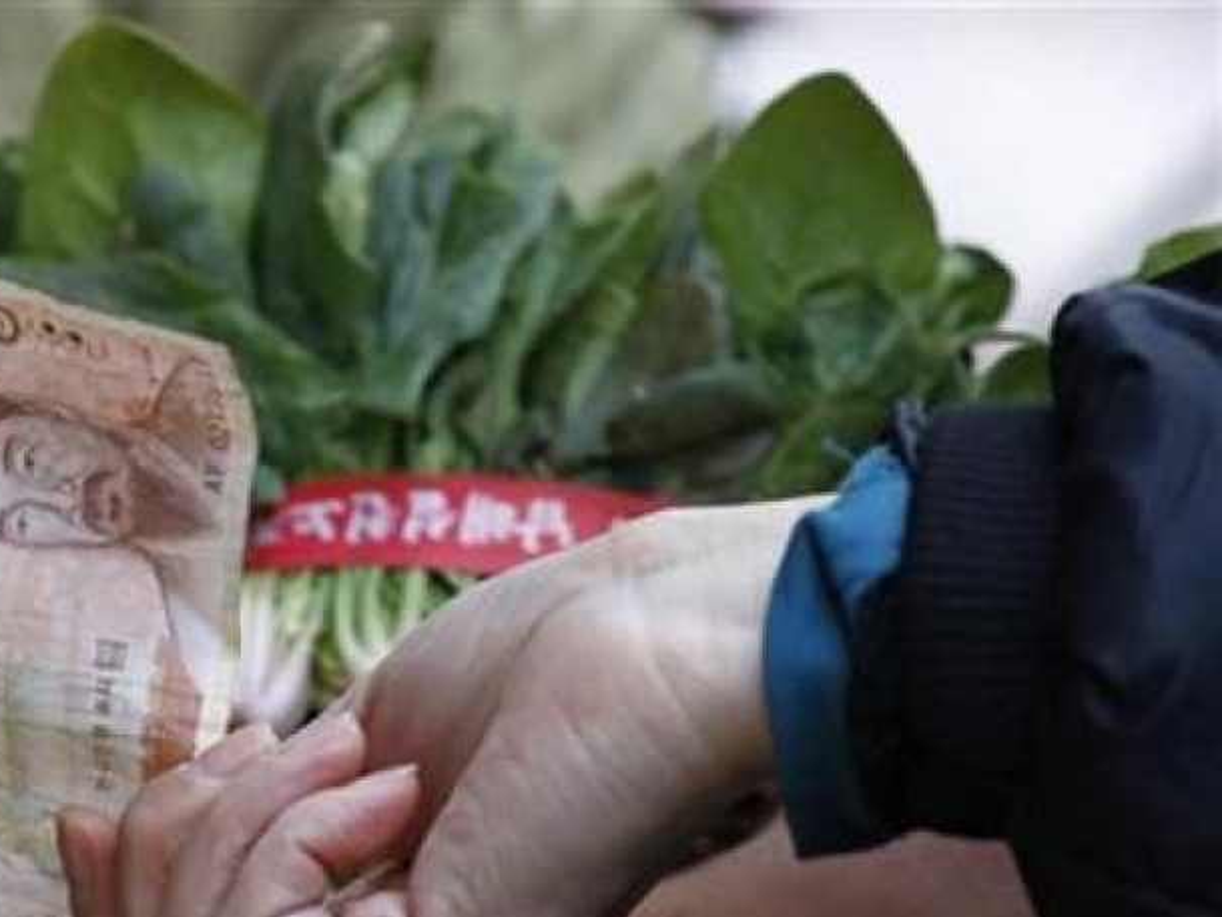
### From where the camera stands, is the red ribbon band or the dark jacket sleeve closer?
It's the dark jacket sleeve.

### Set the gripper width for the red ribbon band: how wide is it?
2.3 cm, roughly.

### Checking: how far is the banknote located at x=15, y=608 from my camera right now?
Its depth is about 85.9 cm.

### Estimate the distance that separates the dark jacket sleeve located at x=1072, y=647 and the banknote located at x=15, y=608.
Just about 20.6 cm.

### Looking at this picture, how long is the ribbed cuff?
7.4 cm.

